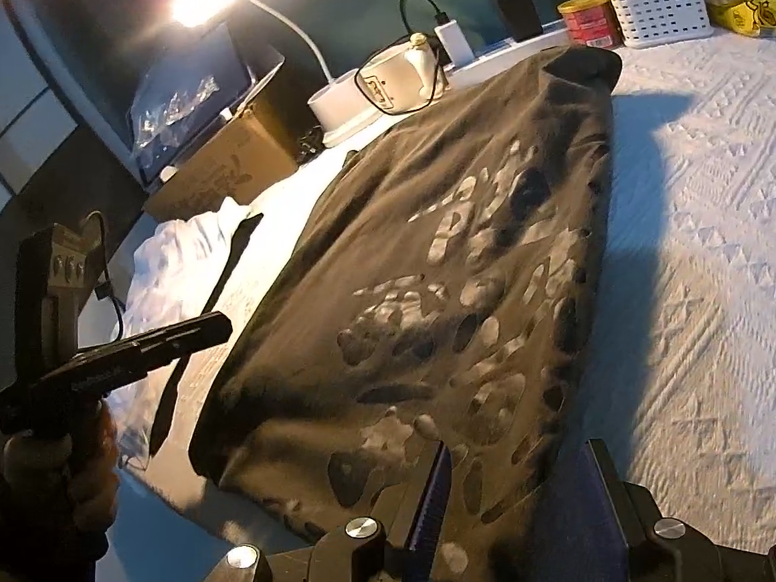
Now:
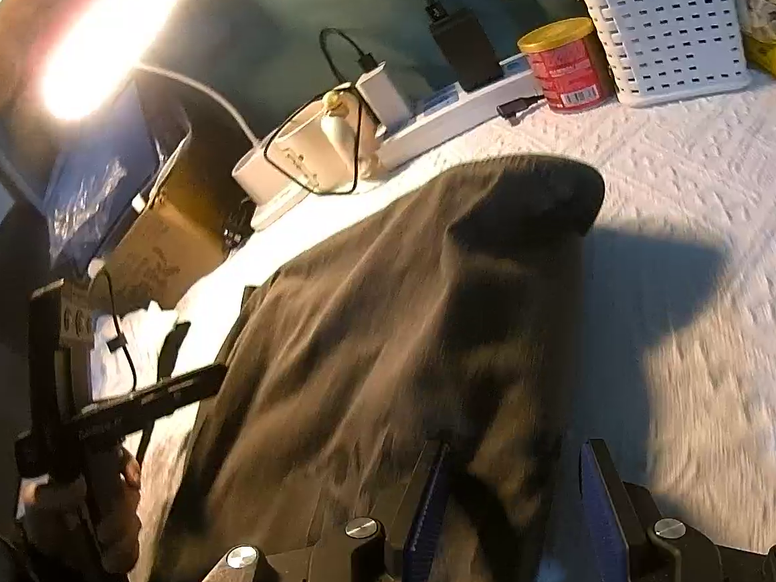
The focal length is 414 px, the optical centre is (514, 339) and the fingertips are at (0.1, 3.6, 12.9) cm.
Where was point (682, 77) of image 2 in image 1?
[667, 29]
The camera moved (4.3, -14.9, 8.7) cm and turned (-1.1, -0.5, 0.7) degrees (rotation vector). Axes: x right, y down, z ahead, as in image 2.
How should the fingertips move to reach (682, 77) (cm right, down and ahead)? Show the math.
In image 1: (667, 29)
Lens distortion: too large to triangulate
Depth ≈ 21.4 cm
Right of the camera ≈ 11.0 cm
Down from the camera ≈ -17.1 cm
From the fingertips = (right, down, depth) - fingertips = (11.0, -17.1, 21.4) - (0.1, 3.6, 12.9) = (10.9, -20.7, 8.5) cm
Would closing now pinch that exact spot? no
